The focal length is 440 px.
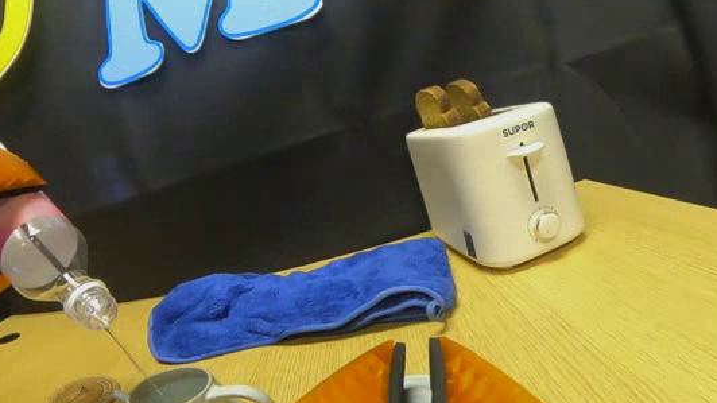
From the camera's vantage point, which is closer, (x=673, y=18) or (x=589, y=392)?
(x=589, y=392)

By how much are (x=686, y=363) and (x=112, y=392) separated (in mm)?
451

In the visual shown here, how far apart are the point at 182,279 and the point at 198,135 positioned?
25.9cm

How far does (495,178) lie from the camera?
0.378 metres

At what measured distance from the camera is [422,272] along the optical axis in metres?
0.397

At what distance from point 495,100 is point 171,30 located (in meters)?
0.522

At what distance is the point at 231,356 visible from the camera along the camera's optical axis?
0.377 metres

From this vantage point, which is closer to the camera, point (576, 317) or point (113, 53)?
point (576, 317)

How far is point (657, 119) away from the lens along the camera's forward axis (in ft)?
1.752

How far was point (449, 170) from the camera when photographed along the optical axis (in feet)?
1.372

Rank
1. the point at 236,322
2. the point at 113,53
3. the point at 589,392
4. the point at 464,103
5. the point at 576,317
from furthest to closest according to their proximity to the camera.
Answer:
the point at 113,53
the point at 464,103
the point at 236,322
the point at 576,317
the point at 589,392

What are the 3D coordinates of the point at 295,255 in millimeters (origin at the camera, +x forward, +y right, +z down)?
(645, -96, 94)

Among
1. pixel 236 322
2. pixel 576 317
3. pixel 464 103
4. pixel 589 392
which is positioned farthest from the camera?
pixel 464 103

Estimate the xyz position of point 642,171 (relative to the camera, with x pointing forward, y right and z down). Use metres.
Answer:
(0.584, 0.459, -0.045)

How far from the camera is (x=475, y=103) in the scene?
0.460 metres

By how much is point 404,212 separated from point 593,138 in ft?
1.132

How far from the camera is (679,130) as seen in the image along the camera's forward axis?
0.504 m

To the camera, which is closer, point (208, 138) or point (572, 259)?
point (572, 259)

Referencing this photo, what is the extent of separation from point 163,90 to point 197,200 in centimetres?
19.2

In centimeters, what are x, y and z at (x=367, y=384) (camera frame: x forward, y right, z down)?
(11.5, 0.1, 6.1)

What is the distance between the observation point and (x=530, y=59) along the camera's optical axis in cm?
62.3

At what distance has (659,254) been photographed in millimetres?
305

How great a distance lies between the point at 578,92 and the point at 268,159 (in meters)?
0.511
